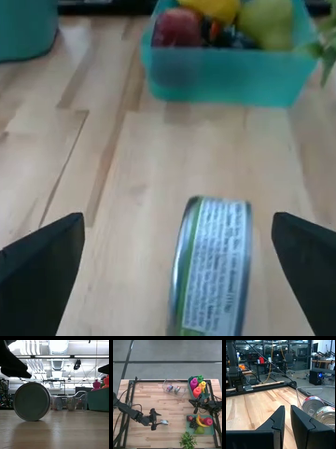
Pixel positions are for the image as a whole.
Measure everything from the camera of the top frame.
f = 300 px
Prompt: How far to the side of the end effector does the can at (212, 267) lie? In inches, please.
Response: Right: 0.7 inches.

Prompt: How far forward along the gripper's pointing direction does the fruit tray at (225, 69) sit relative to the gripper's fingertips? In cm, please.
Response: ~23.6 centimeters.

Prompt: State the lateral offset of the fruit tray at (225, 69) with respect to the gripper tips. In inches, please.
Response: Right: 2.5 inches.

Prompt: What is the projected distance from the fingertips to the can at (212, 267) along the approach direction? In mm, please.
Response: ~17 millimeters.

